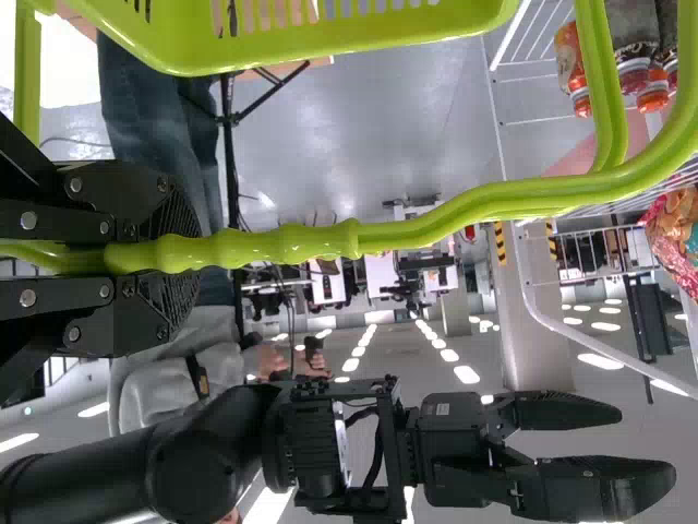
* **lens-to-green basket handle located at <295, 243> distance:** 140 mm
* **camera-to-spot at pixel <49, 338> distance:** 133 mm
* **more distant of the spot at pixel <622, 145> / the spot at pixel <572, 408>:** the spot at pixel <572, 408>
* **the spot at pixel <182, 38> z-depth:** 349 mm
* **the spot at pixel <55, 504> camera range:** 301 mm
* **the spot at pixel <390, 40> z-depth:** 340 mm
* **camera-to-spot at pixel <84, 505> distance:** 299 mm
